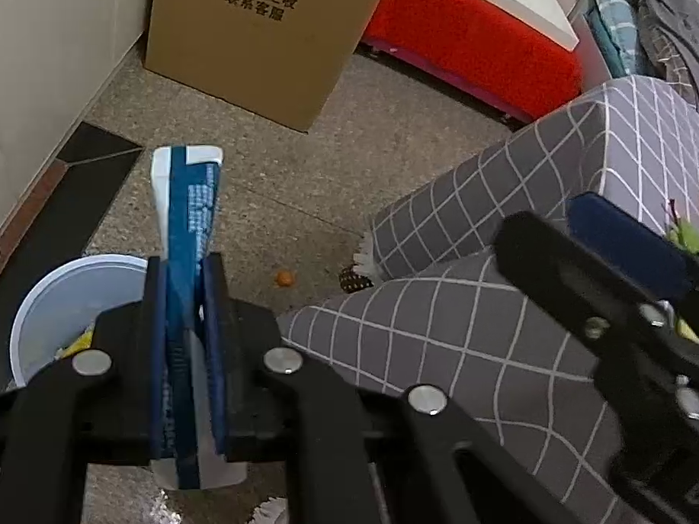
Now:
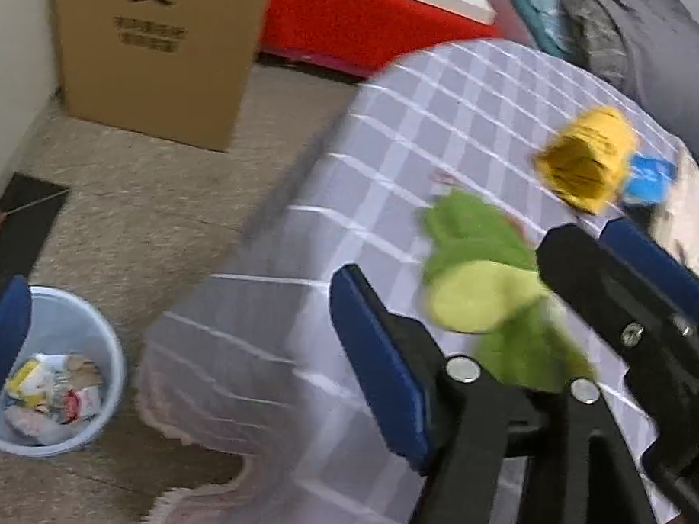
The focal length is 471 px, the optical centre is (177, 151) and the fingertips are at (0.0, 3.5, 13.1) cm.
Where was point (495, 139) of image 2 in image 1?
[681, 178]
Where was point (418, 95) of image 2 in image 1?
[633, 122]
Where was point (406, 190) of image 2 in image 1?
[654, 217]
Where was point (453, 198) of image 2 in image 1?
[680, 230]
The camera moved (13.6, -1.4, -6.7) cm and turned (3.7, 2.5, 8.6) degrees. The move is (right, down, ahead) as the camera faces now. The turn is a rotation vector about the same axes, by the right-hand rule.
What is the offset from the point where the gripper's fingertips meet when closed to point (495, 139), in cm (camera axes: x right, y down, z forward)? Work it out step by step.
Same point in image 1: (681, 178)
Lens distortion: too large to triangulate
Depth ≈ 26.9 cm
Right of the camera ≈ 21.7 cm
Down from the camera ≈ -0.8 cm
From the fingertips = (right, down, depth) - fingertips = (21.7, -0.8, 26.9) - (0.0, 3.5, 13.1) = (21.7, -4.3, 13.8) cm
Between the fingers? no
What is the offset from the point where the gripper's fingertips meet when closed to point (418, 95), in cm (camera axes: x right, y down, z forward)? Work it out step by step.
Same point in image 1: (633, 122)
Lens distortion: too large to triangulate
Depth ≈ 29.0 cm
Right of the camera ≈ 16.4 cm
Down from the camera ≈ -3.8 cm
From the fingertips = (right, down, depth) - fingertips = (16.4, -3.8, 29.0) - (0.0, 3.5, 13.1) = (16.4, -7.3, 15.9) cm
Between the fingers? no
